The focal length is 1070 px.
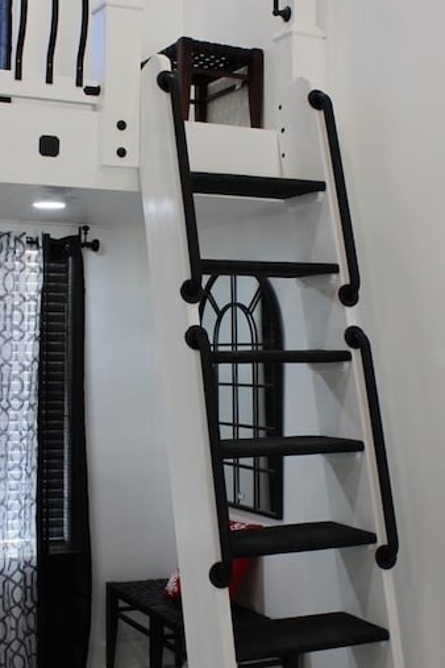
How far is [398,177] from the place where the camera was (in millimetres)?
3686

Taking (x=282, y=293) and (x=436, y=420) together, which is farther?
(x=282, y=293)

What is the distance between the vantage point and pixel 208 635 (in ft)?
10.7

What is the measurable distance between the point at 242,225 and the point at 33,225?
1046 millimetres

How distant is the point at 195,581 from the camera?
131 inches

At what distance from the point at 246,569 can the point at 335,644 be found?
4.67 ft

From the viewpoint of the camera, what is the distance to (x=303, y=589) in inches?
171

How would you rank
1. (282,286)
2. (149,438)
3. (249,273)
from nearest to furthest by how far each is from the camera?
1. (249,273)
2. (282,286)
3. (149,438)

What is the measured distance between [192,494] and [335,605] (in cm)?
109

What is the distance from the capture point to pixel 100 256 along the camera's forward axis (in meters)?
5.20

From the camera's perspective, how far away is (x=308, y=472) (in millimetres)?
4322

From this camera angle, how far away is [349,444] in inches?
137

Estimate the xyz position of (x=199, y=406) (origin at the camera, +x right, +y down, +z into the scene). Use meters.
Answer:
(-0.07, 0.22, 3.32)

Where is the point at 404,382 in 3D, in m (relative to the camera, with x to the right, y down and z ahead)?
(0.61, 0.16, 3.67)

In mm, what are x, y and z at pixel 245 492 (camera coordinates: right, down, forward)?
(100, 698, 4760)

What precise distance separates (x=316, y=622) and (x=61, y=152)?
1.82 metres

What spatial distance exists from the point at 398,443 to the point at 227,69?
6.01 ft

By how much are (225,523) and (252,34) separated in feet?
7.87

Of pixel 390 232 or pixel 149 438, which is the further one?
pixel 149 438

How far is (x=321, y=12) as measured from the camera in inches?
162

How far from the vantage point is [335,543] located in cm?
339

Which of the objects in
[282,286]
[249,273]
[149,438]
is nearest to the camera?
[249,273]

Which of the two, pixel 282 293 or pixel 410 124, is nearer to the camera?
pixel 410 124
